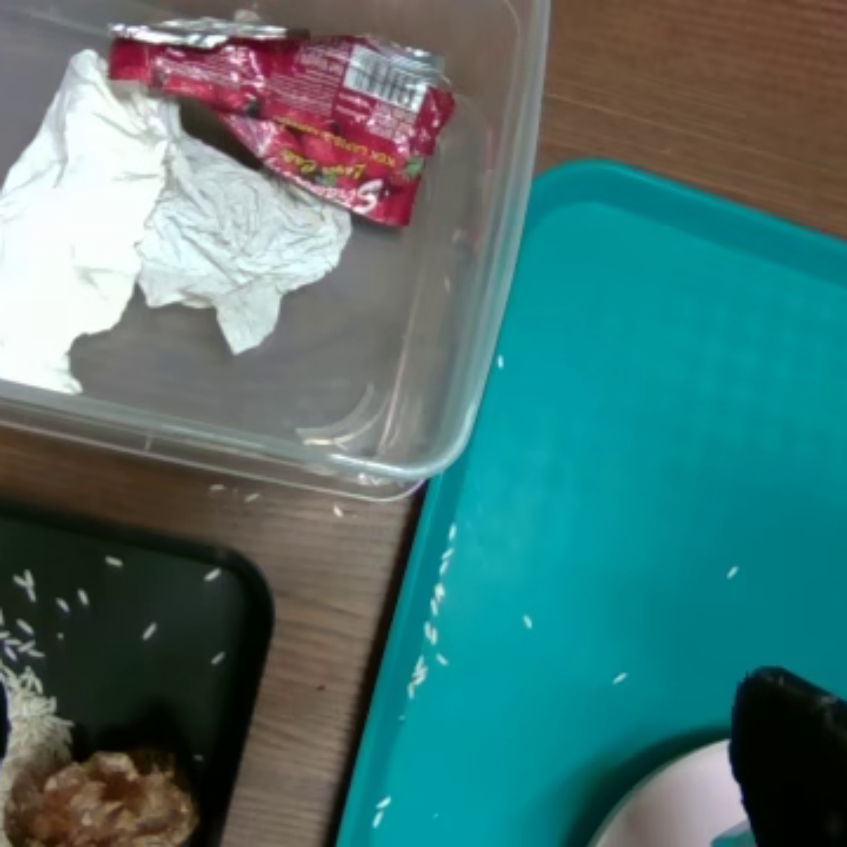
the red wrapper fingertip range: 277 mm
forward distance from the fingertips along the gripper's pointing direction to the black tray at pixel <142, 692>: 154 mm
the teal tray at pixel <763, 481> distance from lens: 353 mm
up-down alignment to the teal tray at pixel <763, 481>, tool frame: down: 106 mm
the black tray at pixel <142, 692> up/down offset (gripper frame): down: 156 mm
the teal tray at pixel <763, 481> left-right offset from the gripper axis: right: 182 mm
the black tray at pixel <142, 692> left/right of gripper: left
